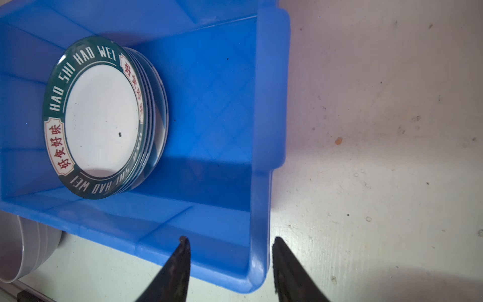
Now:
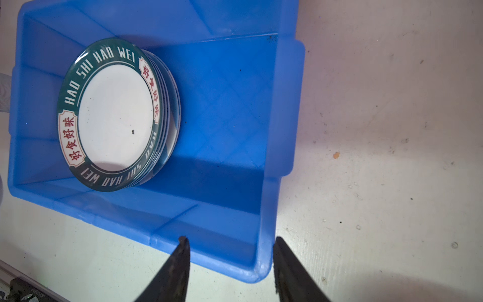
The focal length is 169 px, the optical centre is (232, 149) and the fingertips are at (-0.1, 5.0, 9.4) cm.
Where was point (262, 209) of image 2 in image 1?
[252, 206]
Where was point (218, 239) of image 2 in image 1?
[211, 244]
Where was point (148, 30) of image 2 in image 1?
[127, 24]
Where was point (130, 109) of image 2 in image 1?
[115, 111]
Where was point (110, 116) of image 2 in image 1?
[96, 120]
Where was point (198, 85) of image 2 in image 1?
[184, 79]
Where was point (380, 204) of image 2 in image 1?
[392, 192]
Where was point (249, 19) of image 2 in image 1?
[232, 2]
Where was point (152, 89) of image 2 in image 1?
[135, 87]
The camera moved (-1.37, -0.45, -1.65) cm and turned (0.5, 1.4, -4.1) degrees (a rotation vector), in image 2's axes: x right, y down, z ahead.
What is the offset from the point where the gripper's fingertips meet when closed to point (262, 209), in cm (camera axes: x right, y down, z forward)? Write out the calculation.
In image 1: (252, 206)
Lens distortion: small
With the camera's turn undone = (252, 206) rotated by (-0.5, -1.4, 4.1) degrees = (244, 209)
Parallax in x = 244 - 262 = -18 px
Pixels from centre = 244 - 232 = 12 px
Depth = (focal length * move right - pixels from centre * move ahead) / parallax = (169 * (-1.37) - 12 * (-1.65)) / (-18) = (-231.53 - (-19.8)) / (-18) = -211.73 / (-18) = 11.8 cm
Right of the camera: about 2.1 cm
Down from the camera: about 3.9 cm
Offset = (right, down, depth) - fingertips = (2.1, 3.9, 11.8) - (-0.1, 5.0, 9.4) = (2.2, -1.1, 2.4) cm
Would the fingertips close on that exact spot? no
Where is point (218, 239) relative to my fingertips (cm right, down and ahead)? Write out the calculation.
In image 1: (211, 244)
Lens distortion: small
With the camera's turn undone = (211, 244) rotated by (-0.5, -1.4, 4.1) degrees = (200, 244)
Parallax in x = 200 - 218 = -18 px
Pixels from centre = 200 - 232 = -32 px
Depth = (focal length * move right - pixels from centre * move ahead) / parallax = (169 * (-1.37) - (-32) * (-1.65)) / (-18) = (-231.53 - 52.8) / (-18) = -284.33 / (-18) = 15.8 cm
Right of the camera: about -1.2 cm
Down from the camera: about 7.8 cm
Offset = (right, down, depth) - fingertips = (-1.2, 7.8, 15.8) - (-0.1, 5.0, 9.4) = (-1.1, 2.8, 6.4) cm
Would the fingertips close on that exact spot? no
